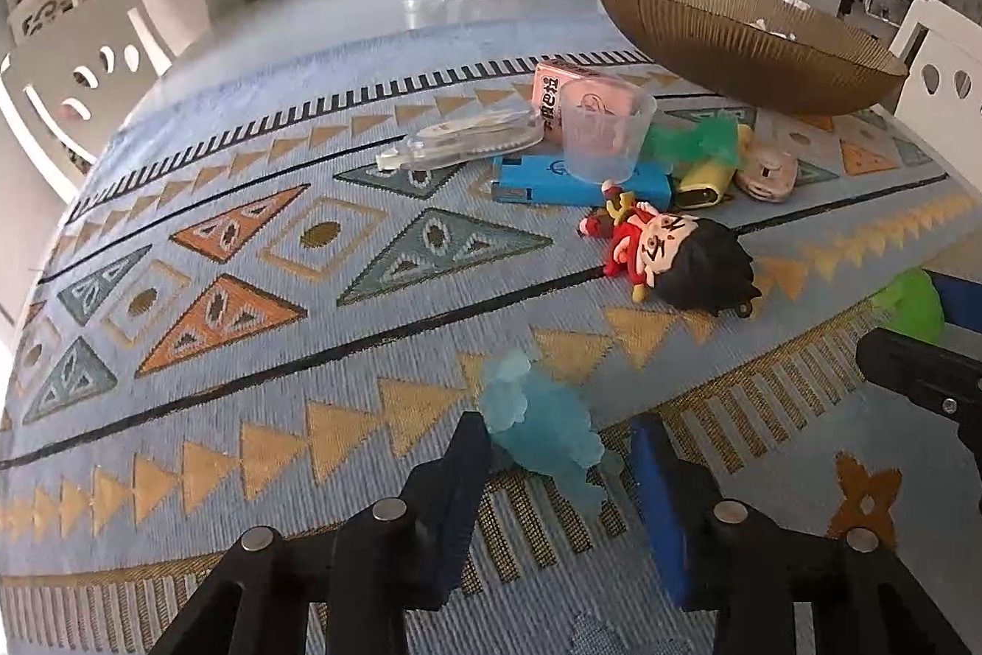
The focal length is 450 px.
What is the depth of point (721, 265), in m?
0.142
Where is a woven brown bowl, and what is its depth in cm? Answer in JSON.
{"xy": [690, 18], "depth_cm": 20.8}
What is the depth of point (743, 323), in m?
0.159
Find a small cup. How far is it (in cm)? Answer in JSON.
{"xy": [604, 141], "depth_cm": 16.8}
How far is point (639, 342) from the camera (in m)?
0.151
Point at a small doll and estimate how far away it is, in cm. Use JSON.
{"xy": [694, 264], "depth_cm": 14.3}
